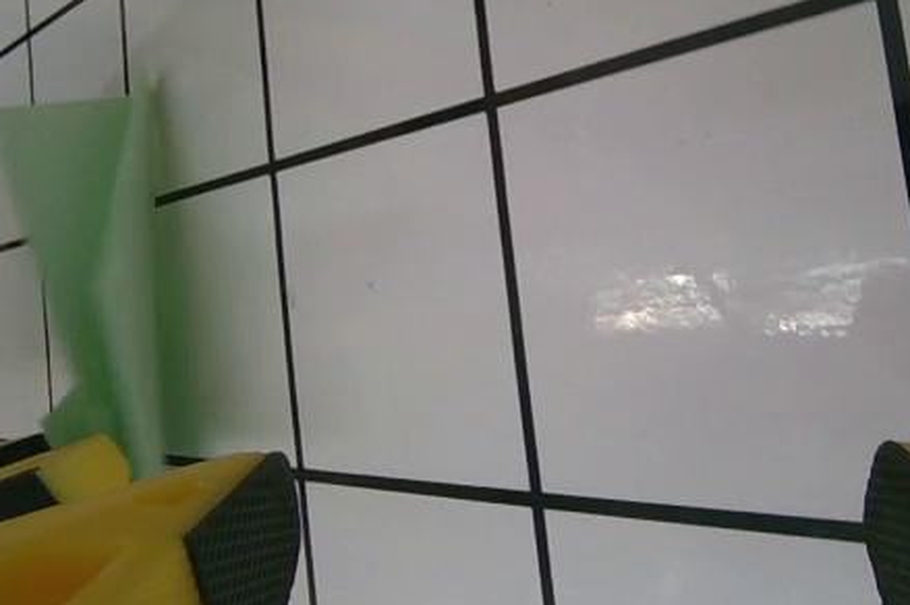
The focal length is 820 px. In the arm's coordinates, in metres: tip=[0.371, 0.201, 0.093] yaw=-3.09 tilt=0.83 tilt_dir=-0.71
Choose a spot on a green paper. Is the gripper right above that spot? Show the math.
Green paper: at (88, 264)
Spot straight below the gripper: (841, 387)
Gap right in the picture ≈ -0.284 m
Gap up in the picture ≈ 0.024 m
Picture right, in the arm's axes = (cos(yaw), sin(yaw)) = (cos(-3.09), sin(-3.09)) = (-0.999, -0.052)
Picture up, in the arm's axes = (-sin(yaw), cos(yaw)) = (0.052, -0.999)
Move = gap right × picture right + gap up × picture up = -0.284 × (-0.999, -0.052) + 0.024 × (0.052, -0.999) = (0.285, -0.009) m
Target = tip + move = (0.371, 0.201) + (0.285, -0.009) = (0.656, 0.192) m
Length of the move = √(0.285² + (-0.009)²) = 0.285 m
Lined up (within 0.02 m)? 0.285 ≥ 0.02, so no
